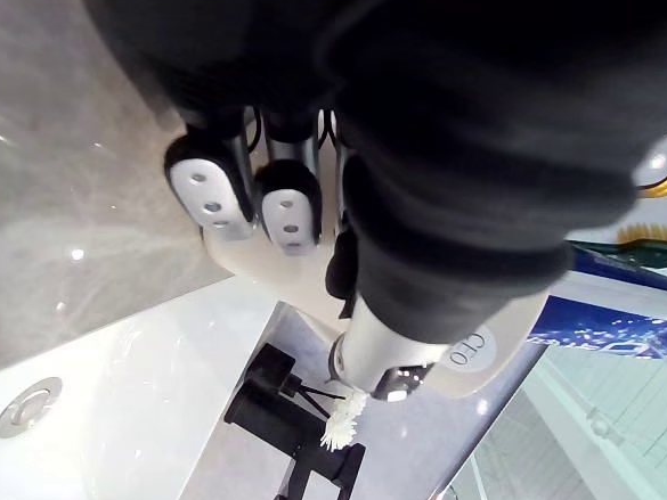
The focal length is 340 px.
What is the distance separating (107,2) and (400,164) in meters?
0.063

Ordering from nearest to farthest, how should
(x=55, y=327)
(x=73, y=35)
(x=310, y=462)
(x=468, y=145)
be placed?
(x=468, y=145)
(x=73, y=35)
(x=55, y=327)
(x=310, y=462)

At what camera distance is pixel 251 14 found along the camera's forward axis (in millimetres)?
65

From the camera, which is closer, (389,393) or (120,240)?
(389,393)

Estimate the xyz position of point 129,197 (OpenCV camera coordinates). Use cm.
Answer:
(-9.9, -2.5, 17.3)

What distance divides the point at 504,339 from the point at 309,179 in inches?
5.13

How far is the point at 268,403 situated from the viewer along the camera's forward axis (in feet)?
1.469

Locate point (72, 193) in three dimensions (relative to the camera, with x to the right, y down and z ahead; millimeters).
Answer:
(-91, -20, 126)

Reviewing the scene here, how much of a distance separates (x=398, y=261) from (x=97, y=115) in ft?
0.324

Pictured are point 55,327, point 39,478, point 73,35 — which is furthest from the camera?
point 39,478

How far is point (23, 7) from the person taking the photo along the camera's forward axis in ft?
0.248

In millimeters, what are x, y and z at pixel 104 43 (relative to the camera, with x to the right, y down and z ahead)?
(-61, -55, 95)

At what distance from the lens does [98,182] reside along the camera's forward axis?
0.132 m

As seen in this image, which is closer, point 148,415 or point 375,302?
point 375,302

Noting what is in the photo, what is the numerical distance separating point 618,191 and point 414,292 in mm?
41

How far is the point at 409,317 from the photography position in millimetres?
85

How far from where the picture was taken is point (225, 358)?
350 mm

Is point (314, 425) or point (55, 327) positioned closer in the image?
point (55, 327)

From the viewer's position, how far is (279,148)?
11.0 cm

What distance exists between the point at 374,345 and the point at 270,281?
0.110 metres

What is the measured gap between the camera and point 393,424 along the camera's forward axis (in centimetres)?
45.8

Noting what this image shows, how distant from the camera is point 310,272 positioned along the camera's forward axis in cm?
18.5

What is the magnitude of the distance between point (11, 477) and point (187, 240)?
24.8 centimetres
